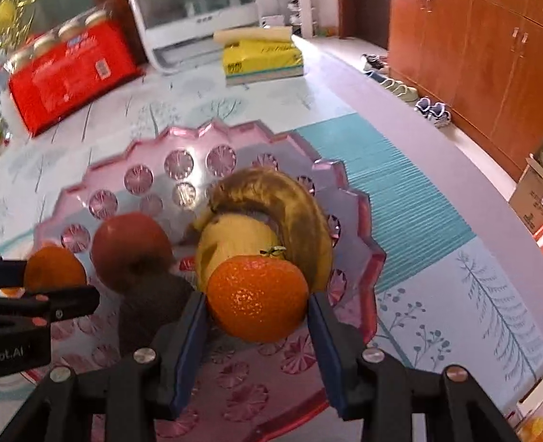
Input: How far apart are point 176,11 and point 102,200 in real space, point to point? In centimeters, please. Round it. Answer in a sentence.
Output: A string stretched from point 176,11 to point 102,200 would measure 43 centimeters.
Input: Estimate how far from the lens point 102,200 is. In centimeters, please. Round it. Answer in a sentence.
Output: The estimated depth of point 102,200 from the camera is 24 centimeters.
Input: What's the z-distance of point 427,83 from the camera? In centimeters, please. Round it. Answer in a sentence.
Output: The z-distance from the camera to point 427,83 is 162 centimeters.
